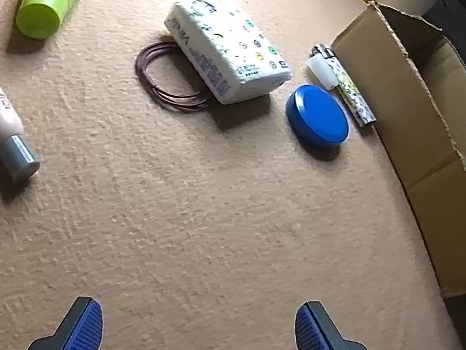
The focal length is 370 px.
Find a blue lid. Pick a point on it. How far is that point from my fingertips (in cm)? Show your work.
Where the fingertips would meet: pixel (198, 302), depth ≈ 13.1 cm
Blue lid: pixel (315, 115), depth ≈ 24.3 cm
Ahead = object depth - fingertip depth = 24.3 - 13.1 = 11.2 cm
Right of the fingertips ≈ 8.1 cm
Down from the fingertips ≈ -9.8 cm
Distance = √(ahead² + right² + down²) = √(11.2² + 8.1² + (-9.8)²) = 16.9 cm
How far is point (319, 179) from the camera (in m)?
0.240
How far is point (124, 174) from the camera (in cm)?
18.4
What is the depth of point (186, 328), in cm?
16.8
